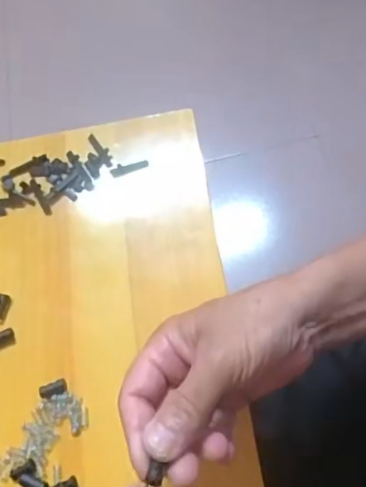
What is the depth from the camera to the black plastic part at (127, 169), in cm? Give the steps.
Edges: (110, 172), (149, 164)
Real size parallel to the image plane ≈ 3.5 cm
Apparent size = sqrt((149 - 110)^2 + (172 - 164)^2) = 40 px
Focal length ≈ 540 px
Depth = focal length * real size / apparent size = 540 * 3.5 / 40 = 47.2 cm
